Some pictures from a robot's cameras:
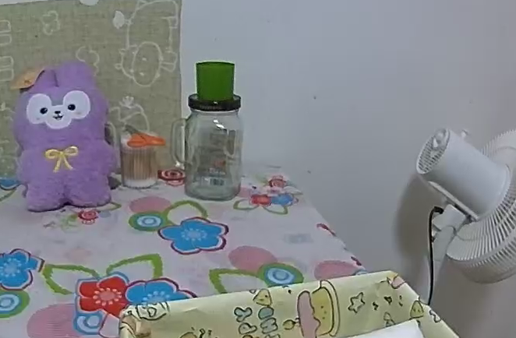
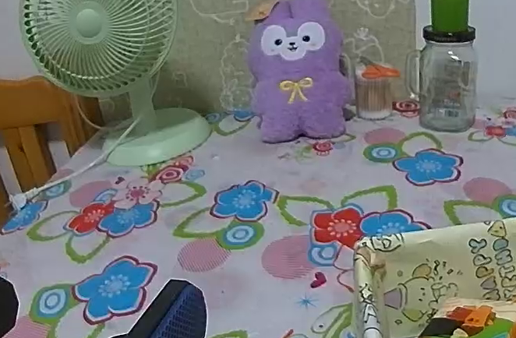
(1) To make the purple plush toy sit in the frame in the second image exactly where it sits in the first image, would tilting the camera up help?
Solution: Yes
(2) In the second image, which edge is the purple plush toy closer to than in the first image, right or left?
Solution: Right
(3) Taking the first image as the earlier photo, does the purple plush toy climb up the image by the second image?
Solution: Yes
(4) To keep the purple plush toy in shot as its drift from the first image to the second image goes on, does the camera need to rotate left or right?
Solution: Right
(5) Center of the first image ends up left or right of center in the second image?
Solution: Right
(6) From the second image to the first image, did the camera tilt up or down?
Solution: Up
